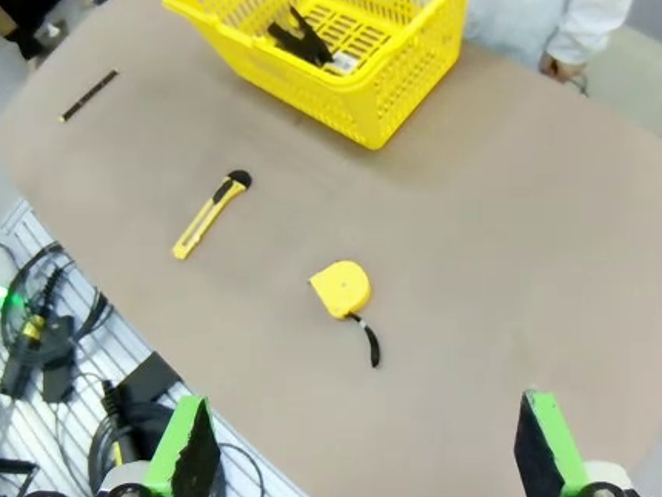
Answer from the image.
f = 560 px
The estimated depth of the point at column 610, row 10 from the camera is 73.2 cm.
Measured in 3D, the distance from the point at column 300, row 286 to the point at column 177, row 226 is 20.4 cm.
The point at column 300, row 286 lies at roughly 66.3 cm from the camera.
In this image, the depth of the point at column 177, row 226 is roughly 74.2 cm.
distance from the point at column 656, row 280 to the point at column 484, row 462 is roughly 28.1 cm
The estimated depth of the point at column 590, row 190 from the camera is 61.8 cm.
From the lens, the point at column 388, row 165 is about 69.6 cm away.
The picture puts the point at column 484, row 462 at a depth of 53.6 cm.
